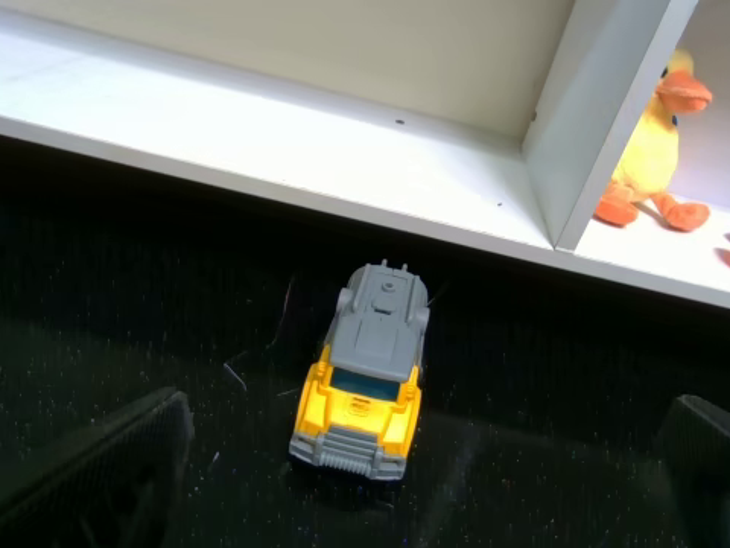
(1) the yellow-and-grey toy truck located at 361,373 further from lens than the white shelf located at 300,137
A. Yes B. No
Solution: B
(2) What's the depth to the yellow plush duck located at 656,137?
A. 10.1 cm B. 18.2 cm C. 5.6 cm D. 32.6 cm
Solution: D
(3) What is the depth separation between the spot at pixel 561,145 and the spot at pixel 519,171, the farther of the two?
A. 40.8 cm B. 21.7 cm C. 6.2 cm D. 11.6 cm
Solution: C
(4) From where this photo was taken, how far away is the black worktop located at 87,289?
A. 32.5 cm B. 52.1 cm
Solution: A
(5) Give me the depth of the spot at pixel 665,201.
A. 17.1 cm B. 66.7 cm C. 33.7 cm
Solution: C
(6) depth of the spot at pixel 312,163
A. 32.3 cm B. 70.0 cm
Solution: A
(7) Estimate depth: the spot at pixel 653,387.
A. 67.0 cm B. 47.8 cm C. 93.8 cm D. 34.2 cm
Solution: D
